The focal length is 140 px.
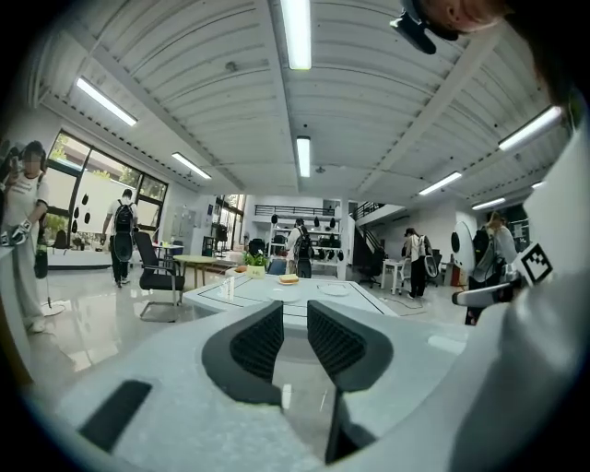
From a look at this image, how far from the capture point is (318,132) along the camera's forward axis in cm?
201.3

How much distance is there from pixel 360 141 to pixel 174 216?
4.970m

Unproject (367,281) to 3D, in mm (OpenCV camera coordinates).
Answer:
(2156, 1473, 3711)

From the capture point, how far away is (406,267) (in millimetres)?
2723

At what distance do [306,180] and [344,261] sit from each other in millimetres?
2579

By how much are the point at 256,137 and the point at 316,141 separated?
1.089m

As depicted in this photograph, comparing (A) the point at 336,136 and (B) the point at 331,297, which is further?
(A) the point at 336,136

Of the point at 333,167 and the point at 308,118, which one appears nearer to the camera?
the point at 308,118

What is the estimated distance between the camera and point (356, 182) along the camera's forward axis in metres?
3.600

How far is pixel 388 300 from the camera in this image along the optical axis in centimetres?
241.5

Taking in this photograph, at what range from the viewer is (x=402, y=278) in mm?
2632

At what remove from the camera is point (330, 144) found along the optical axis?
2.273 metres

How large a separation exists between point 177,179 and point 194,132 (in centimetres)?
237.3

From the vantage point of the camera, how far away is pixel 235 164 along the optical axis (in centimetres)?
304.7

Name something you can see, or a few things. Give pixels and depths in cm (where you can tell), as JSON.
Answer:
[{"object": "office chair", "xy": [156, 276]}, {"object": "plate", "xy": [333, 289], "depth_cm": 70.1}, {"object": "table", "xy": [251, 291], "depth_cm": 59.3}]

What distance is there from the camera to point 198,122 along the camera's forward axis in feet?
5.554

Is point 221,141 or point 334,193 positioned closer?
point 221,141

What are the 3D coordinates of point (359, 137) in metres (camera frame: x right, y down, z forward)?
(1.130, -1.624, 2.000)
